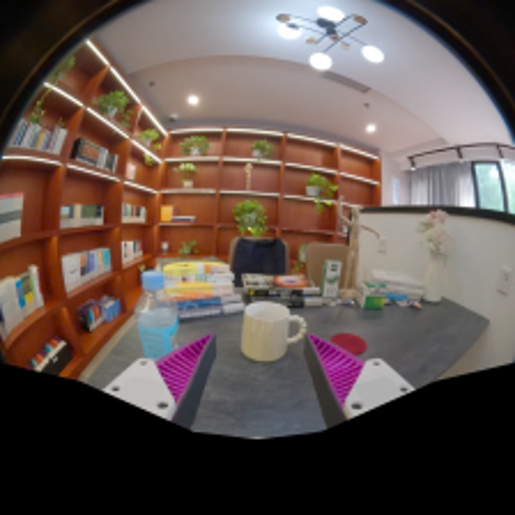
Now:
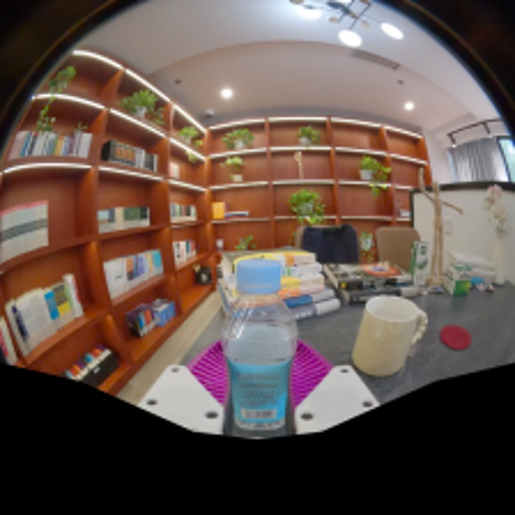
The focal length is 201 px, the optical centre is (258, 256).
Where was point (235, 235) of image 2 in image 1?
[179, 239]
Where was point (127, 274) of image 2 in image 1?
[80, 270]
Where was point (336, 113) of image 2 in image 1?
[294, 130]
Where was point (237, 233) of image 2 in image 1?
[182, 237]
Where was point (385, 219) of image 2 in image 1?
[326, 233]
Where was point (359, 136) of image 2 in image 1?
[313, 153]
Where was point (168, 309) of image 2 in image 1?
[114, 306]
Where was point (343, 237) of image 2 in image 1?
[273, 250]
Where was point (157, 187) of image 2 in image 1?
[113, 187]
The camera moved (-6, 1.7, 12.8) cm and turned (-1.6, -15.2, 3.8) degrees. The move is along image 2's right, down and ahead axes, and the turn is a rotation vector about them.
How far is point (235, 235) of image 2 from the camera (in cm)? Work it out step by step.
Match in image 1: (179, 239)
Lens distortion: small
Corrected for the turn = (179, 239) rotated by (1.6, 15.2, -3.8) degrees = (235, 238)
Disparity in y = 238 - 235 = 3 px, too small to triangulate
Depth by eye ≈ 266.3 cm
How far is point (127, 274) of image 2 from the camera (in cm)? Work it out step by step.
Match in image 1: (80, 270)
Lens distortion: too large to triangulate
Depth by eye ≈ 129.2 cm
